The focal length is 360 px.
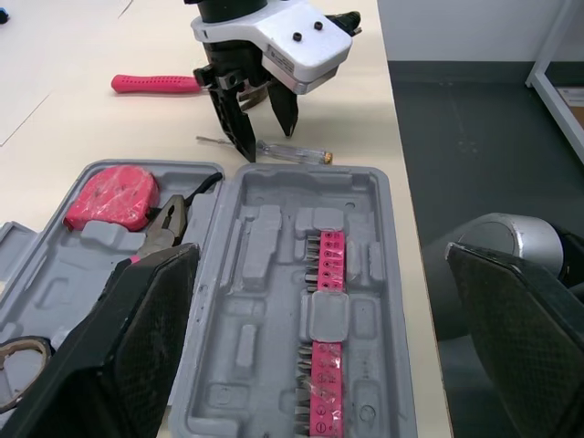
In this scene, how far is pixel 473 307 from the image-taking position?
88mm

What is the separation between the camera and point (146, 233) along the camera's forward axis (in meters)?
0.255

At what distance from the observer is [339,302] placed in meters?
0.212

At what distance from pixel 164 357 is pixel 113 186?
240 mm

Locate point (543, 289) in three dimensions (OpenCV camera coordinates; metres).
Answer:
(0.047, 0.013, 0.067)

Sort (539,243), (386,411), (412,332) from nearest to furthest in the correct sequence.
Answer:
(386,411) < (412,332) < (539,243)

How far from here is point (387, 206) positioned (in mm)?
257

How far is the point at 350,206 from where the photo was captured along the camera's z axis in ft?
0.881

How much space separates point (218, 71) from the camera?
252 mm

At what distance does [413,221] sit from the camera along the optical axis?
0.878ft

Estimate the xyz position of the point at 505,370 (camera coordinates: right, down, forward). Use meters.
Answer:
(0.044, 0.031, 0.074)

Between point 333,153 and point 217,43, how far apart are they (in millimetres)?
130

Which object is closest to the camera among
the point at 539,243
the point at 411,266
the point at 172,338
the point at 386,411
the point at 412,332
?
the point at 172,338

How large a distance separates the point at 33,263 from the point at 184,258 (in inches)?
8.37

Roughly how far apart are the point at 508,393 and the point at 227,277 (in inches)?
6.96

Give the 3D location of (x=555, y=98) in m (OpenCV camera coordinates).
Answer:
(1.040, -0.499, 1.413)

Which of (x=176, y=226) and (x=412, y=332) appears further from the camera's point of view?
(x=176, y=226)

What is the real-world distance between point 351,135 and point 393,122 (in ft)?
0.147

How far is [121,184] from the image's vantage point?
0.277 meters

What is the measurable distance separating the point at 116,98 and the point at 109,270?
243 millimetres

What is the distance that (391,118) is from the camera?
0.344 meters

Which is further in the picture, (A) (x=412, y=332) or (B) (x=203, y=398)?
(A) (x=412, y=332)

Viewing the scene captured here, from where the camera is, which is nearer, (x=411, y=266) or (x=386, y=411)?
(x=386, y=411)
